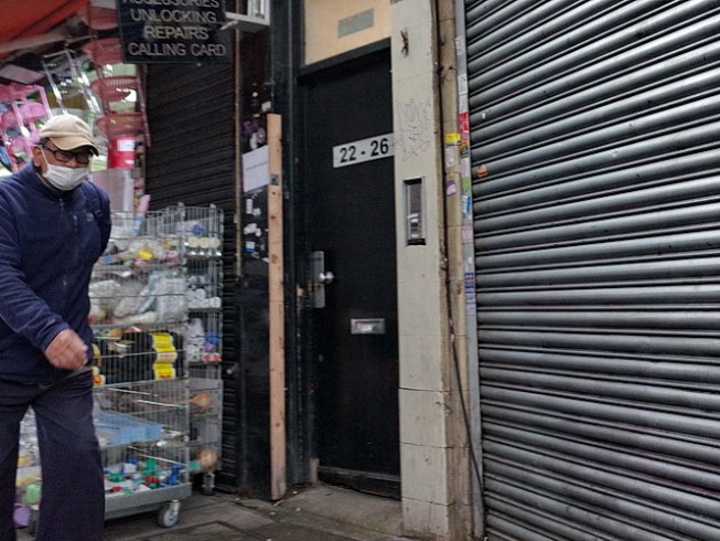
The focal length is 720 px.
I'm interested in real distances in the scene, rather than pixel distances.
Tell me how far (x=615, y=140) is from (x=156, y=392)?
350 centimetres

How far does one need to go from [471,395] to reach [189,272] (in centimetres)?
272

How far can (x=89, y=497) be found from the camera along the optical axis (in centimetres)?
285

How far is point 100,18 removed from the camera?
22.5 ft

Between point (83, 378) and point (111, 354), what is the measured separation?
1883mm

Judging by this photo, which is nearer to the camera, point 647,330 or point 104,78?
point 647,330

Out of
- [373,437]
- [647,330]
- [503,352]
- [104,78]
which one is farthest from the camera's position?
[104,78]

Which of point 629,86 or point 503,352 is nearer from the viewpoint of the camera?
point 629,86

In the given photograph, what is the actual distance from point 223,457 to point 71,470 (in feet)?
10.4

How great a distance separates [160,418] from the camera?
5.13 metres

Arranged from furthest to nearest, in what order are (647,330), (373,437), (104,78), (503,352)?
(104,78) > (373,437) > (503,352) > (647,330)

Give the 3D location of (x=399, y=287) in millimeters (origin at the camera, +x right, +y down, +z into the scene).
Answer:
(252, 108, 4553)

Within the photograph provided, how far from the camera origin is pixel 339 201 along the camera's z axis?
5.61 metres

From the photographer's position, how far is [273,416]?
5.45 metres

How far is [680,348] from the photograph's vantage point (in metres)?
3.02

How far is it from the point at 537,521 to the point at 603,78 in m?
2.24

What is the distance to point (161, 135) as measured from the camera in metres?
7.11

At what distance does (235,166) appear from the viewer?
6026mm

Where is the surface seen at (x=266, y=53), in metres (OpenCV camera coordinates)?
(-0.75, -1.73, 5.74)

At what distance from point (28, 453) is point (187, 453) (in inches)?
42.1

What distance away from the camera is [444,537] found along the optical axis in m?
4.16

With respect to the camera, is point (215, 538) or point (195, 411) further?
point (195, 411)

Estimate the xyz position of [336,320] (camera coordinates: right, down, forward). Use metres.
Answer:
(-0.18, 0.39, 5.58)
